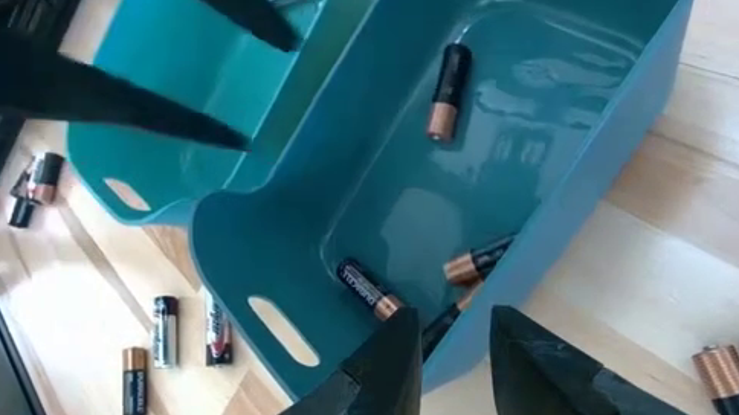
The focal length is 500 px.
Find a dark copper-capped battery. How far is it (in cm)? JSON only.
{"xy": [457, 58], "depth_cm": 25.1}
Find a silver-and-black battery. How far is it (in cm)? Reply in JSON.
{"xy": [165, 302], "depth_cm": 34.5}
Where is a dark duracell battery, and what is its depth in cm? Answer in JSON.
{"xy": [736, 400], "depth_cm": 16.5}
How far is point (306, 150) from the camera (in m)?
0.252
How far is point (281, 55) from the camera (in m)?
0.338
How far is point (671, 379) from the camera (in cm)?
18.7
